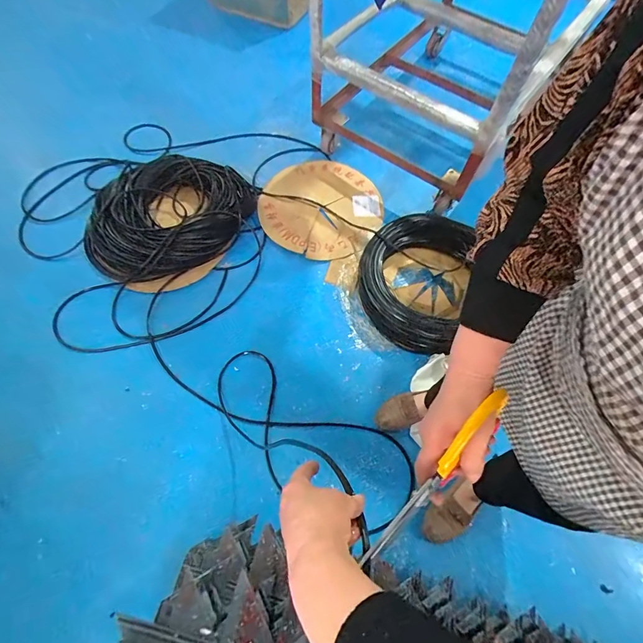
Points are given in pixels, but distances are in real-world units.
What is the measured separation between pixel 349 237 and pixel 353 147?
37.8cm

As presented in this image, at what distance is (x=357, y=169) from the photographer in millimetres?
1414

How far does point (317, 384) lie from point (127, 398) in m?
0.551

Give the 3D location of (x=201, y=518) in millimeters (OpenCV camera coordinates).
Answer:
(-308, 504, 909)

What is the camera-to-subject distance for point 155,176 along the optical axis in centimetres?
129.5

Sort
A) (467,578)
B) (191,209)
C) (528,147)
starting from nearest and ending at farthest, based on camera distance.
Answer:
1. (528,147)
2. (467,578)
3. (191,209)

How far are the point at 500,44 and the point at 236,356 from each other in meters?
1.426

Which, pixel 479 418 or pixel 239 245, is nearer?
pixel 479 418

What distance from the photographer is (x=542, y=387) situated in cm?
52.1

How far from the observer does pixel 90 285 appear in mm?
1155

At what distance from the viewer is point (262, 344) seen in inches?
44.30

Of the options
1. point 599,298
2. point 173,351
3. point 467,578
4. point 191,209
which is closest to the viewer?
point 599,298

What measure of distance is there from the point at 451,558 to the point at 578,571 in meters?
0.315

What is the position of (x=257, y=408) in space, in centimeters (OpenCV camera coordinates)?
(-18.6, 25.4, 103.4)

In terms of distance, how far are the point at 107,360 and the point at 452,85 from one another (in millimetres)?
1804

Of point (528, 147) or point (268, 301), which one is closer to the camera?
point (528, 147)

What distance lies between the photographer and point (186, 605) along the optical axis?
1.226 feet

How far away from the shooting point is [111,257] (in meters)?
1.153

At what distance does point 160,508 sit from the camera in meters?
0.923

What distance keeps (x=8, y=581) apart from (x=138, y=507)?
0.983 feet

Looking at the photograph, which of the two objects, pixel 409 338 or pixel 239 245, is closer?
pixel 409 338

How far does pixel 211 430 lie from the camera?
1.006 metres

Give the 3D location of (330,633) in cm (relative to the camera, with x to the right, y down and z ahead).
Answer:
(0.5, 17.7, 20.1)
